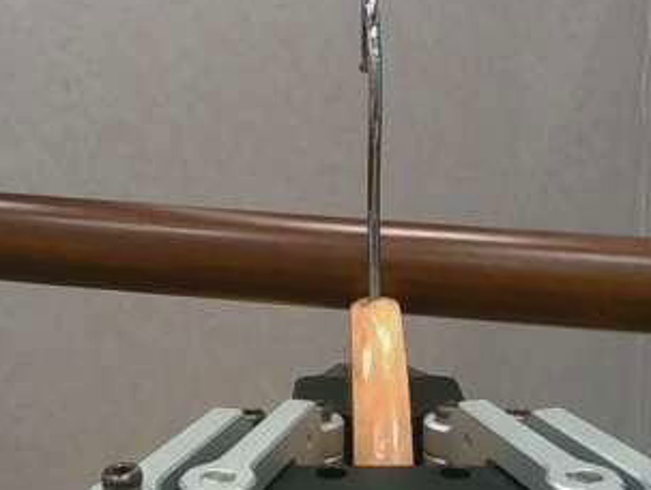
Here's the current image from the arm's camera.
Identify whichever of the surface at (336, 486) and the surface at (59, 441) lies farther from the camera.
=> The surface at (59, 441).
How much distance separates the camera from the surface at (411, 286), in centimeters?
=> 18.5 cm.
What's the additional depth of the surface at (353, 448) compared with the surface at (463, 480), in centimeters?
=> 3.4 cm.
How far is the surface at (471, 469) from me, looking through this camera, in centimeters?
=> 14.4 cm.
